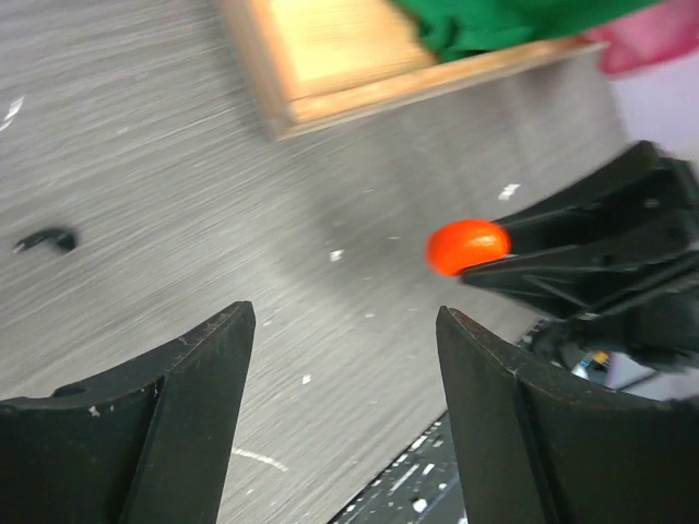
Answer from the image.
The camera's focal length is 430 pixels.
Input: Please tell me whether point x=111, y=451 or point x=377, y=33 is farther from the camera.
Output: Point x=377, y=33
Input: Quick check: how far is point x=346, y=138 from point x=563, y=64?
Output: 35.7 centimetres
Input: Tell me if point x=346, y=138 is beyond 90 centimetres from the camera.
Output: No
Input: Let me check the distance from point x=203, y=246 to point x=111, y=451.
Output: 26.7 centimetres
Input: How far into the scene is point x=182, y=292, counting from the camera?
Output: 30.6 centimetres
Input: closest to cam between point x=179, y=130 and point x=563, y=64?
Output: Point x=179, y=130
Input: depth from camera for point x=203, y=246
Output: 31.5 centimetres
